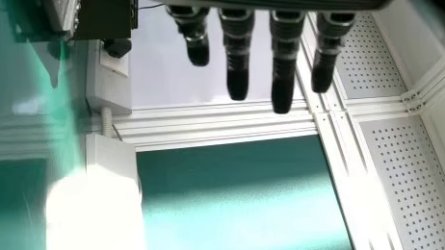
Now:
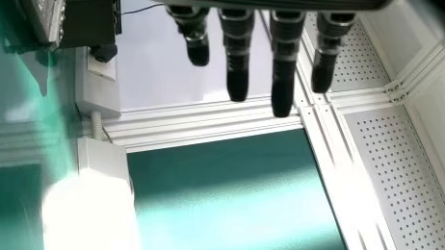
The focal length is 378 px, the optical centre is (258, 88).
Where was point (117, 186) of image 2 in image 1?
[124, 184]
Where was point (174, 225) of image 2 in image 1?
[182, 228]
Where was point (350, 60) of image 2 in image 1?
[367, 67]
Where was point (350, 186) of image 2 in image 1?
[363, 195]
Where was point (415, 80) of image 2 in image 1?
[432, 90]
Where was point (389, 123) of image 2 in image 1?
[405, 133]
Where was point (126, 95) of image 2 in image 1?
[138, 93]
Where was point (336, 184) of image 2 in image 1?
[349, 193]
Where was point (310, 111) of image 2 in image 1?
[325, 117]
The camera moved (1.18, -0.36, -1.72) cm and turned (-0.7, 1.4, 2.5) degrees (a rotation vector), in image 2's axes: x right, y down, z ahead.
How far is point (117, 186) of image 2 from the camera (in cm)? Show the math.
In image 1: (124, 184)
Lens distortion: too large to triangulate
Estimated depth ≈ 56.5 cm
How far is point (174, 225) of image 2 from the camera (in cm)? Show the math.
In image 1: (182, 228)
Lens distortion: too large to triangulate
Estimated depth ≈ 60.2 cm
